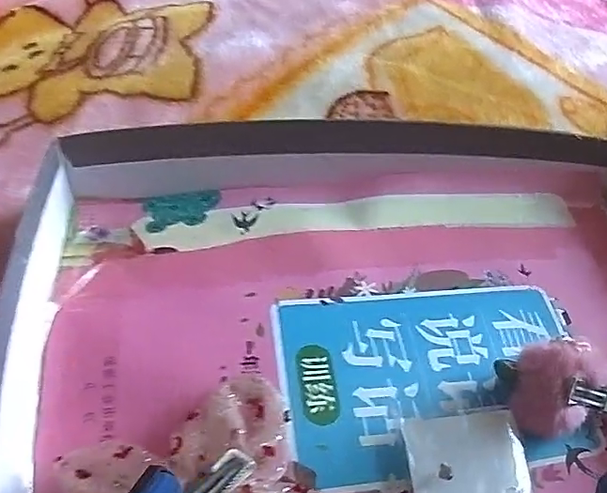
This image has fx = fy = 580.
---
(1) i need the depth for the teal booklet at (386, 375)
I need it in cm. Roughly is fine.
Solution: 21 cm.
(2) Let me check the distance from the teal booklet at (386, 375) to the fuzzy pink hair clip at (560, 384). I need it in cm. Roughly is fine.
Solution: 6 cm.
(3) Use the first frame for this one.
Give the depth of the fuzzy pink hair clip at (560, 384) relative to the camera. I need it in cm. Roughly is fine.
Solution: 18 cm.
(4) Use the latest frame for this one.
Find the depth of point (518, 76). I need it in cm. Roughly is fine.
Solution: 41 cm.
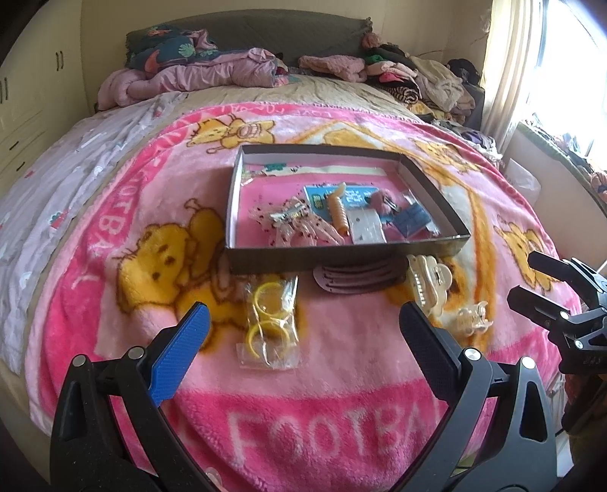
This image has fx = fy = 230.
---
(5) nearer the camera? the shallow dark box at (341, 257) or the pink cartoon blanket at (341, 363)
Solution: The pink cartoon blanket.
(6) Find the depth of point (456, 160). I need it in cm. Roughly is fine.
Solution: 54 cm.
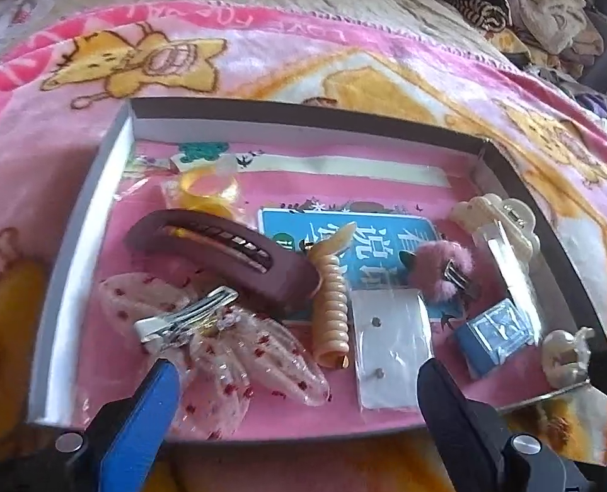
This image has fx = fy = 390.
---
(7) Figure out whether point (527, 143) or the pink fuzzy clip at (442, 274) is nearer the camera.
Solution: The pink fuzzy clip at (442, 274).
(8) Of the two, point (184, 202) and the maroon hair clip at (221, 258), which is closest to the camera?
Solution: The maroon hair clip at (221, 258).
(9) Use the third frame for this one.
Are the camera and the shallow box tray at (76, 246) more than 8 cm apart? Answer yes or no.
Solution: Yes.
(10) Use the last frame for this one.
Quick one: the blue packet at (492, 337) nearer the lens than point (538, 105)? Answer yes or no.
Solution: Yes.
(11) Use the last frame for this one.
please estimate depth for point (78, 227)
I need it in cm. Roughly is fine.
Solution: 17 cm.
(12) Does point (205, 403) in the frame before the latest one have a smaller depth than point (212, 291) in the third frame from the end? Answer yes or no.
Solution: Yes.
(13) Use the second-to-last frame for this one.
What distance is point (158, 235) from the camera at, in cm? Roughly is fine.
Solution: 26 cm.
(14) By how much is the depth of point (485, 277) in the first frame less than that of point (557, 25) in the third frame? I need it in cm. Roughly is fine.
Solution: 93 cm.
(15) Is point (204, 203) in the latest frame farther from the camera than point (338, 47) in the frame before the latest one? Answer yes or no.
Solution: No.
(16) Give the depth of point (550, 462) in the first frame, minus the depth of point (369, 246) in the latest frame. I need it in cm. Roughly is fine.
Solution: -5 cm.
